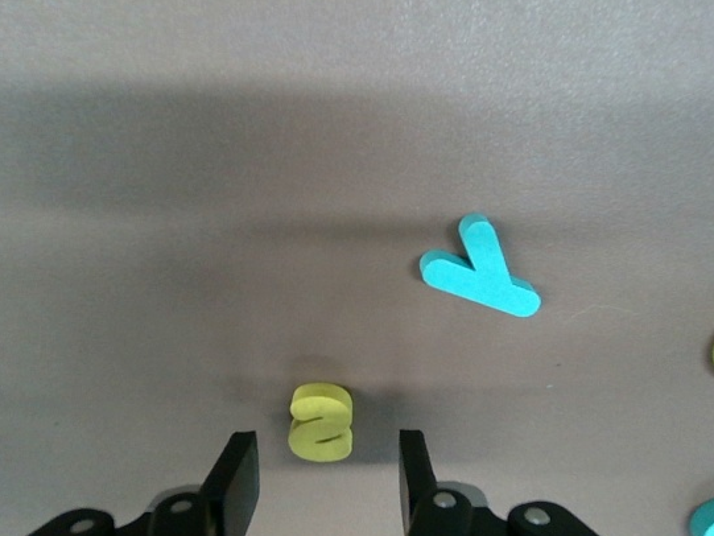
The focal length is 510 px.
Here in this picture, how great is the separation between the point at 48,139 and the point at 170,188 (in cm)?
3.4

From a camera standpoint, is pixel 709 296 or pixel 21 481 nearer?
pixel 709 296

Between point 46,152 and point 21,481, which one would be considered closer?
point 46,152

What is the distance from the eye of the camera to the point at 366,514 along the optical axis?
18.0 cm

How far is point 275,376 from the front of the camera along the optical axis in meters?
0.160

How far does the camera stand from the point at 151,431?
0.549ft

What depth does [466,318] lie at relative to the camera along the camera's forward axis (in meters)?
0.154

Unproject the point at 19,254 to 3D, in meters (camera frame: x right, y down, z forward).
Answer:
(-0.097, -0.004, 0.146)

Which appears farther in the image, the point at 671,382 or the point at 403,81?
the point at 671,382

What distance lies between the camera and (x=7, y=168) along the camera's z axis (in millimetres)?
137

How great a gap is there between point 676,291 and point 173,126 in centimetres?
15.1

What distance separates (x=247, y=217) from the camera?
0.142 metres

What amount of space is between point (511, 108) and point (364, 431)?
108 millimetres

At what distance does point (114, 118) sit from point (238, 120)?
3.2 cm

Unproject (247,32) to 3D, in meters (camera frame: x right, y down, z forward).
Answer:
(-0.027, -0.058, 0.126)

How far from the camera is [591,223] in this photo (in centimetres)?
14.4

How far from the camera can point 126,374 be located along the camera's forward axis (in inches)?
6.28

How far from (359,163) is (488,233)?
39 millimetres

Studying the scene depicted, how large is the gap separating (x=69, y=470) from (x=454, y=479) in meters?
0.131

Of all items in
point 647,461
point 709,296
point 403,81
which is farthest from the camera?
point 647,461

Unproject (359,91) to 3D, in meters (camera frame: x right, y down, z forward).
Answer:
(0.001, -0.045, 0.131)

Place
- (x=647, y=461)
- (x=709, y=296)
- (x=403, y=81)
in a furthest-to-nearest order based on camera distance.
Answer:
(x=647, y=461) > (x=709, y=296) > (x=403, y=81)

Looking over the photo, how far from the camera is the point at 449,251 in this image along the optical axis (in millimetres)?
147
